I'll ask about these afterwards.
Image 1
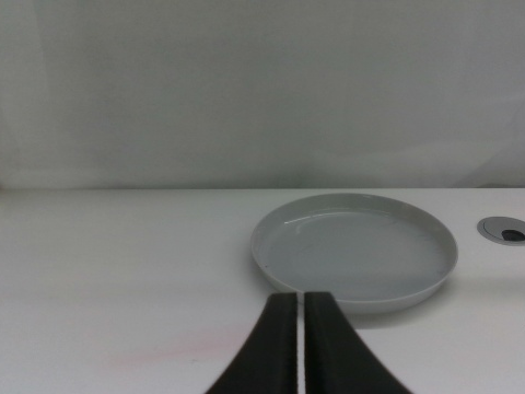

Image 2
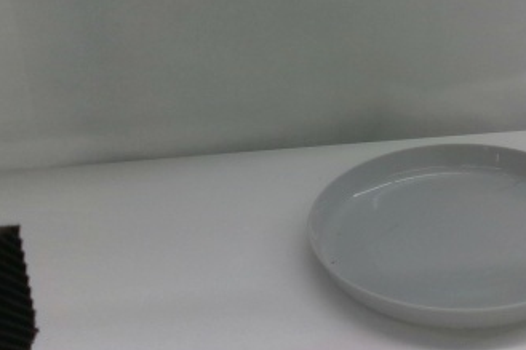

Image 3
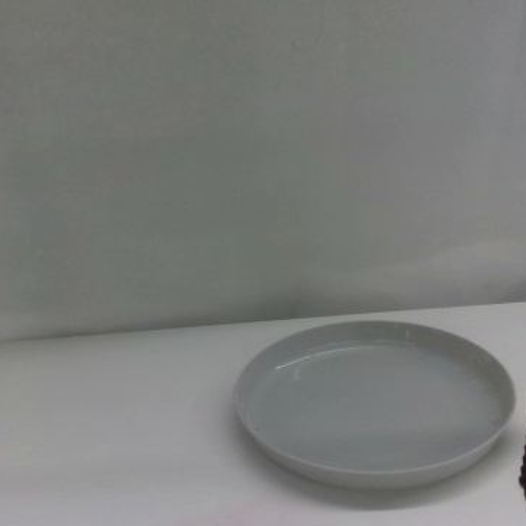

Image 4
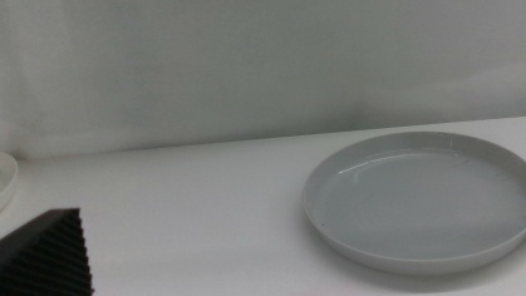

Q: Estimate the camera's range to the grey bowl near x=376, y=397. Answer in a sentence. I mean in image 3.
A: The camera is 47 cm from the grey bowl near x=376, y=397.
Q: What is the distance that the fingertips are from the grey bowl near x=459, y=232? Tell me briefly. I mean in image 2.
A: Estimated at 36 cm.
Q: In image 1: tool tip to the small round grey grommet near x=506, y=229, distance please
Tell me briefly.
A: Around 44 cm to the small round grey grommet near x=506, y=229.
